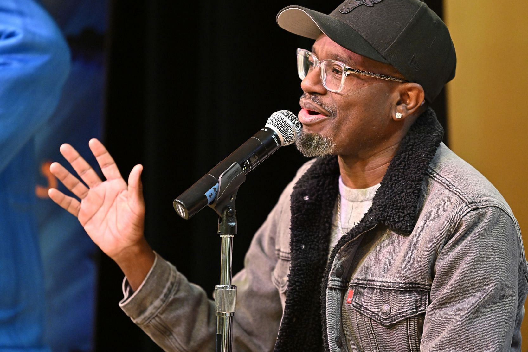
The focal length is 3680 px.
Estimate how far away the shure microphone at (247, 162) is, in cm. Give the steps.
Edge pixels: (180, 217), (295, 116)
Physical span parallel to the image plane ≈ 22.5 cm
Span in pixels = sqrt((295 - 180)^2 + (217 - 116)^2) = 153 px
Depth = focal length * physical span / span in pixels = 3680 * 22.5 / 153 = 541.2 cm
